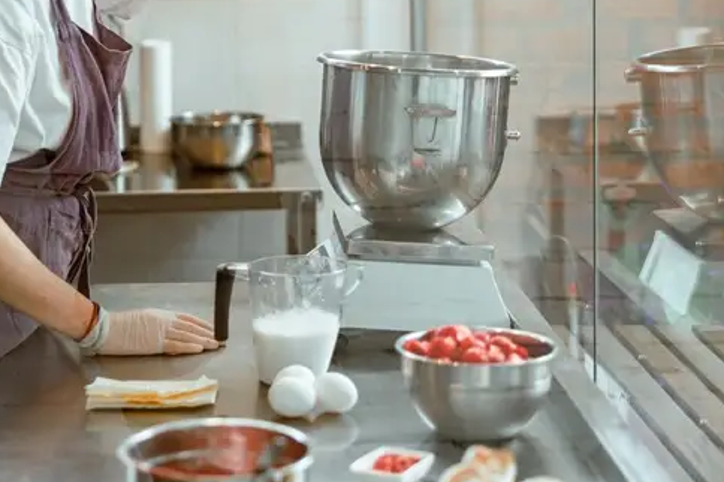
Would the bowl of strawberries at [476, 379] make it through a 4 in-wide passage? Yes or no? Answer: no
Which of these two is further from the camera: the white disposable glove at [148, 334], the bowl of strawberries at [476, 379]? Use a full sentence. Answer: Ranking the white disposable glove at [148, 334] and the bowl of strawberries at [476, 379] by depth, the farther comes out as the white disposable glove.
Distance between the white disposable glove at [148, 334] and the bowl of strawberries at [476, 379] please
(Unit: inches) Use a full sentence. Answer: Taking depth into account, the white disposable glove at [148, 334] and the bowl of strawberries at [476, 379] are 19.9 in apart.
